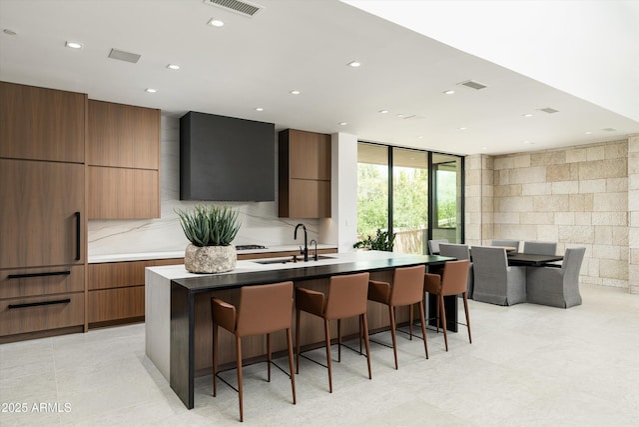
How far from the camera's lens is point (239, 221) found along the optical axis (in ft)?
21.6

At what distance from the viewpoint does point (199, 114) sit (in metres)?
5.62

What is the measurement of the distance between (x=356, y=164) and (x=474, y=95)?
277 centimetres

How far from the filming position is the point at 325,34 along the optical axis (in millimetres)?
3225

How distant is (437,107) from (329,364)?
3701 mm

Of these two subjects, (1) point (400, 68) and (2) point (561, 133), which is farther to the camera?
(2) point (561, 133)

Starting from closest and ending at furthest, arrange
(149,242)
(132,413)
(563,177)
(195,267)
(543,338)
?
(132,413), (195,267), (543,338), (149,242), (563,177)

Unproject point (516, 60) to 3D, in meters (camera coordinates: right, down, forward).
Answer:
(1.95, -1.51, 4.08)

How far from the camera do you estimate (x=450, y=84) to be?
4434 millimetres

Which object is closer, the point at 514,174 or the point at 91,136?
the point at 91,136

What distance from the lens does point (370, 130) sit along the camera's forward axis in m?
6.96

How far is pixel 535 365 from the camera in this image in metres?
3.75

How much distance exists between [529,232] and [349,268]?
23.4ft

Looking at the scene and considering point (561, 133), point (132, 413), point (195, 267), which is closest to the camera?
point (132, 413)

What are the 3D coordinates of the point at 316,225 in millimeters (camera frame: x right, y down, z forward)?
(-63, 217, 7480)

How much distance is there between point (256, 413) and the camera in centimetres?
285

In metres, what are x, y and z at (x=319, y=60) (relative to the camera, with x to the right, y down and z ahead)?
(0.00, -1.40, 3.78)

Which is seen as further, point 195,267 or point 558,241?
point 558,241

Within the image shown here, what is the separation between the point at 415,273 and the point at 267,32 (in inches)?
96.7

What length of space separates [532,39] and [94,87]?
4772 millimetres

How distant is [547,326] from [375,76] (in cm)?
368

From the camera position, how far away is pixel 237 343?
2.81 m

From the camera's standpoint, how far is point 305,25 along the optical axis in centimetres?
308
